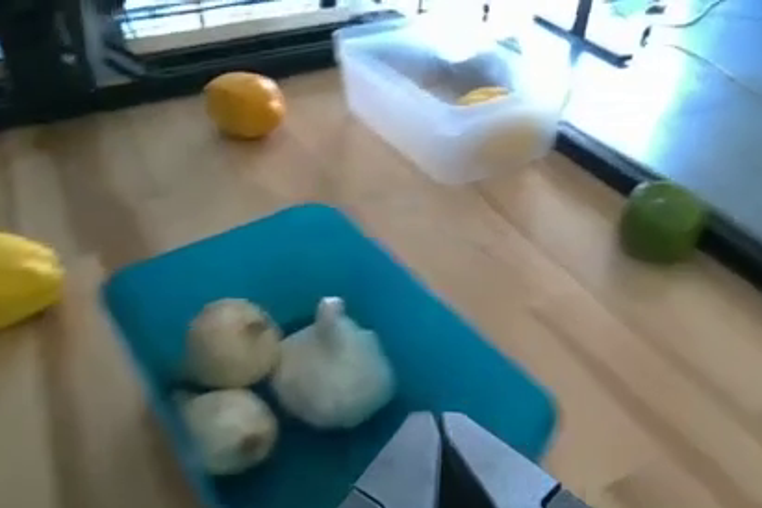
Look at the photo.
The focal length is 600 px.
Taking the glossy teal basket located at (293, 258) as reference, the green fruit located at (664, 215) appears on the right side in the photo.
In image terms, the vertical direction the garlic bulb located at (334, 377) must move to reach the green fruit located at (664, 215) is up.
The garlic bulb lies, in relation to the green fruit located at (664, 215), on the left side of it in the image.
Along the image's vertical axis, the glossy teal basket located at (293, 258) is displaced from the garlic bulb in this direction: up.
